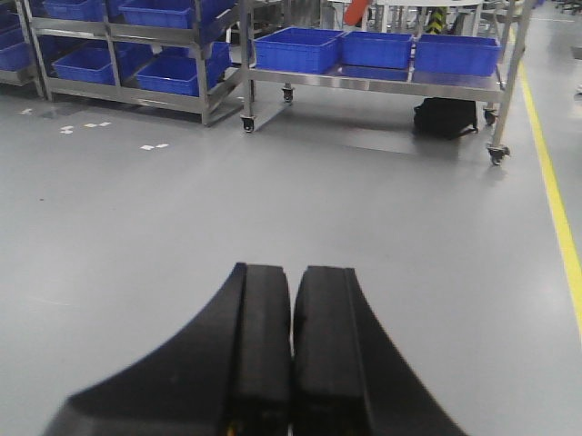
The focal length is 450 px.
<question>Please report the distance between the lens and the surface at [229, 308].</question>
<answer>It's 10 cm away.</answer>
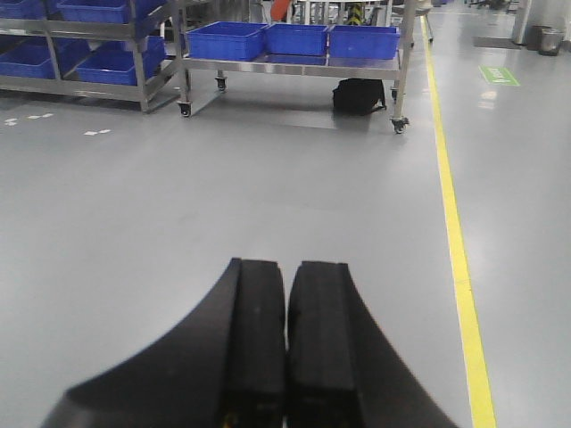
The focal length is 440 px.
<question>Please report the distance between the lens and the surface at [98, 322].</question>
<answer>It's 132 cm away.</answer>
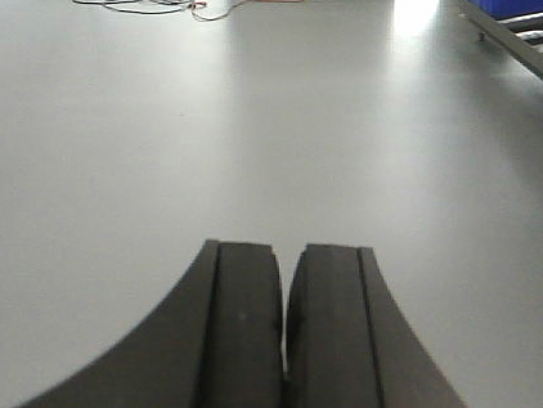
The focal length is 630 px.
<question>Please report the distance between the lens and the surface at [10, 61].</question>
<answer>It's 272 cm away.</answer>
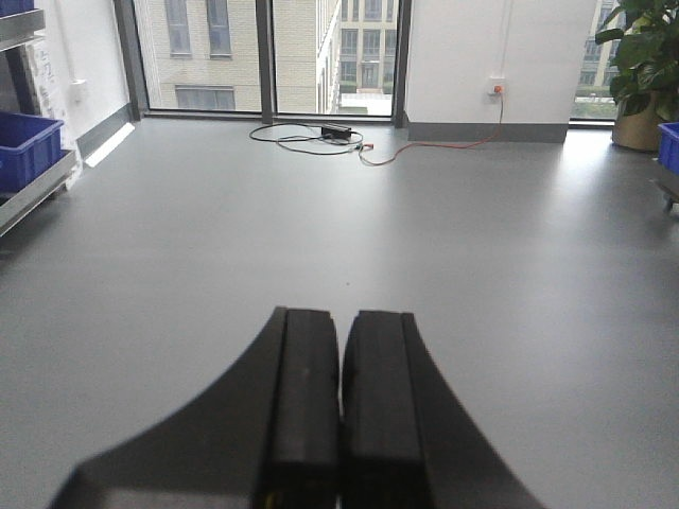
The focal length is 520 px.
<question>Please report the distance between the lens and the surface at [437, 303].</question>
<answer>It's 168 cm away.</answer>
